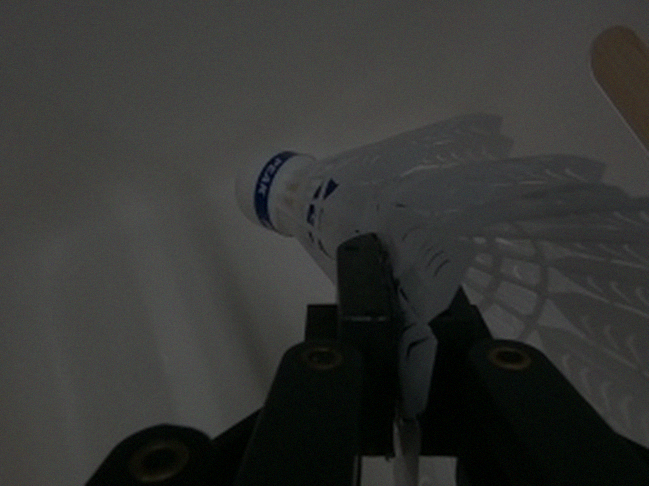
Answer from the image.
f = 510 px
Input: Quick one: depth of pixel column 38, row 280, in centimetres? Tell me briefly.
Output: Somewhere near 21.5 centimeters.
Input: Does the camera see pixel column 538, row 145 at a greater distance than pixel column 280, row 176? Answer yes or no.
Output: Yes
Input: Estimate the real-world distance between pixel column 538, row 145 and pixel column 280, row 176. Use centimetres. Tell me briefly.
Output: 15.7 centimeters
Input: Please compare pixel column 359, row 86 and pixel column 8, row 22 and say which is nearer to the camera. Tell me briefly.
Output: Pretty sure it's pixel column 8, row 22.
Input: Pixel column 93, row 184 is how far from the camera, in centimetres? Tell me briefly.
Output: 22.1 centimeters, roughly.
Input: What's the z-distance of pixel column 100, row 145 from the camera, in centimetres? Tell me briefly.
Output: 20.6 centimeters or so.
